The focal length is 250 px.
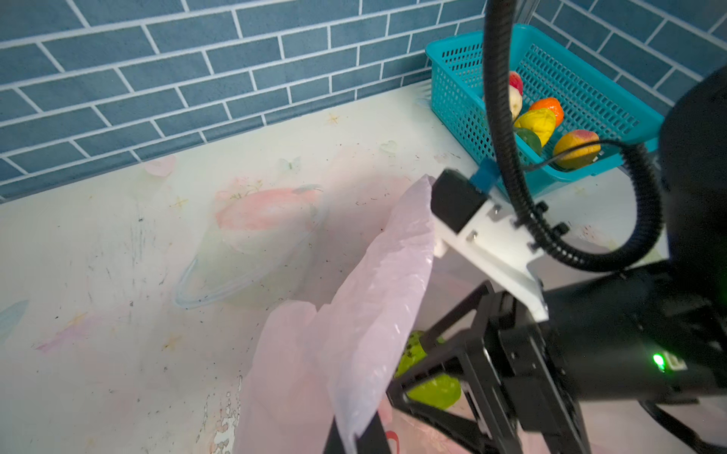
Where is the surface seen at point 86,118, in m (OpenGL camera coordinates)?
(-0.416, 0.188, -0.397)

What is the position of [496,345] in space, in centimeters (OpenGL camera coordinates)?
(7.5, -4.9, -13.5)

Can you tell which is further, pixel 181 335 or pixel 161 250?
pixel 161 250

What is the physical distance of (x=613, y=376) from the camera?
0.109 metres

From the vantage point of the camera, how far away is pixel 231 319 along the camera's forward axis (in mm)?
344

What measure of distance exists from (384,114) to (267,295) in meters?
0.422

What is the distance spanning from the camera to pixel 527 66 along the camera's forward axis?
21.70 inches

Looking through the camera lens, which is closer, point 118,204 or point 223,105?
point 118,204

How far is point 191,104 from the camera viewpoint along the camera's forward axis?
450 mm

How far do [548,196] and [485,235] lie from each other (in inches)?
17.13

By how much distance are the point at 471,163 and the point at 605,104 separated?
9.48 inches

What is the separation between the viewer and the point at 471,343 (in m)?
0.132

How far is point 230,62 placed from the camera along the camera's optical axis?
0.432 meters

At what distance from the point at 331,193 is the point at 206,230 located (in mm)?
207

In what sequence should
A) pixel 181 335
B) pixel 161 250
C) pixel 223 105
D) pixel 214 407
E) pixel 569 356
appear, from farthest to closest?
1. pixel 223 105
2. pixel 161 250
3. pixel 181 335
4. pixel 214 407
5. pixel 569 356

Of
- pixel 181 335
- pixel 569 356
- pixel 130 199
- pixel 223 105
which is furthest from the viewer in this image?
pixel 223 105

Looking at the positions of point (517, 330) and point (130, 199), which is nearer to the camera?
point (517, 330)

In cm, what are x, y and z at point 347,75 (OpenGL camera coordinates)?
(-1.6, 34.3, -54.4)

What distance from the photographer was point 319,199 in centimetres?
43.8

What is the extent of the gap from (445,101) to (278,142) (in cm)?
33.3

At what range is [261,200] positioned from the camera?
0.433m

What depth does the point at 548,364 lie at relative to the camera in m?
0.125

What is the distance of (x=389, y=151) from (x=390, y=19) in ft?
0.788
